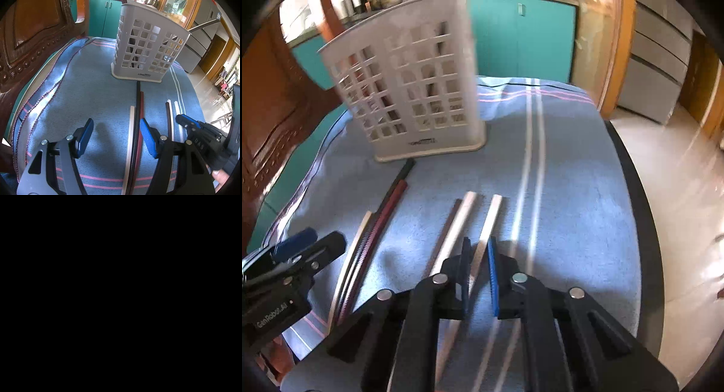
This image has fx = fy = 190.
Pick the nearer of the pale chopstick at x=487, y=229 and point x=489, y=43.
the pale chopstick at x=487, y=229
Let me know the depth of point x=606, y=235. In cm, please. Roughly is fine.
11 cm
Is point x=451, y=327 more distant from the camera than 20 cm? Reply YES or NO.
NO
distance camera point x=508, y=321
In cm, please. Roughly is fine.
9 cm
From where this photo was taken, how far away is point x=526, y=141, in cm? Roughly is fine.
18 cm
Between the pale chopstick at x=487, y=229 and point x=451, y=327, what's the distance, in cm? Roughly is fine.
7 cm
